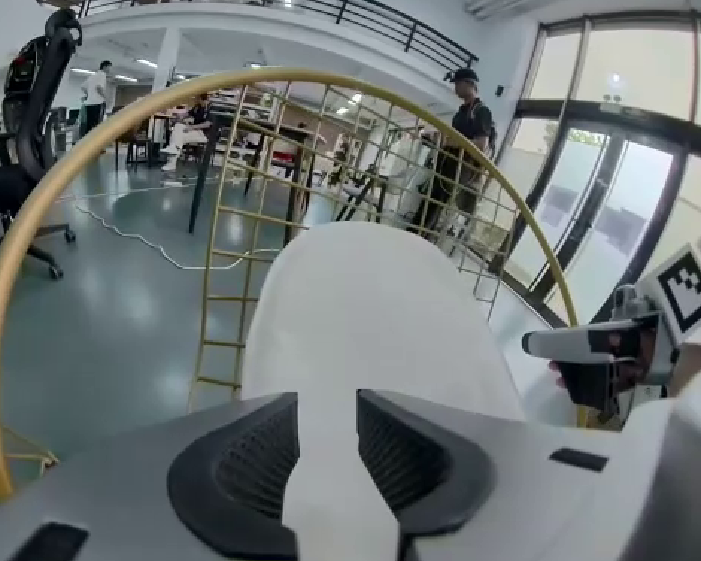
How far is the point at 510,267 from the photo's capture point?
2.714m

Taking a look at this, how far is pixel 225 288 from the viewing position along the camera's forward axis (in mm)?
881

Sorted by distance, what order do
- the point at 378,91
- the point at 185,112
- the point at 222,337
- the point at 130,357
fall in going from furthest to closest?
the point at 185,112 > the point at 222,337 > the point at 130,357 > the point at 378,91

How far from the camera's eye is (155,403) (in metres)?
0.401

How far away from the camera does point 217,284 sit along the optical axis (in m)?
0.881

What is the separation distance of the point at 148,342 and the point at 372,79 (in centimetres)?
500.5

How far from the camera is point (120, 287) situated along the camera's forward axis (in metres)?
0.620

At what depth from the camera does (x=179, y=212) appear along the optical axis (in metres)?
1.312

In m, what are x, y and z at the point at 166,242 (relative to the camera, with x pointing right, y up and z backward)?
(-0.977, 0.213, -0.969)

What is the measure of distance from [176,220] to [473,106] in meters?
2.299

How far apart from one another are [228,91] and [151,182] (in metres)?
2.276

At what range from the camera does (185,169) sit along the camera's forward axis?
2.416 m

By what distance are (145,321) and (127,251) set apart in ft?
1.748

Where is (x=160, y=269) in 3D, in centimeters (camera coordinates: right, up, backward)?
(-84.0, 5.6, -79.8)

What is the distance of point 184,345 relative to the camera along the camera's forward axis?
57.8 centimetres

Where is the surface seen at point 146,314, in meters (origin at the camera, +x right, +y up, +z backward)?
(-0.704, -0.114, -0.597)

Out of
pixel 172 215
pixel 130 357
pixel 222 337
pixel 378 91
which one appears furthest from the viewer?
pixel 172 215

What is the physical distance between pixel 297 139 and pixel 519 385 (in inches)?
69.85

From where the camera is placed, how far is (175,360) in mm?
525

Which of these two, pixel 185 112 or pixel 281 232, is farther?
pixel 185 112

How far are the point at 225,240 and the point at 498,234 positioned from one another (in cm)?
338.9

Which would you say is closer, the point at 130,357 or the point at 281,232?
the point at 130,357

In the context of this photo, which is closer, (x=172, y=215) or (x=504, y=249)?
(x=172, y=215)
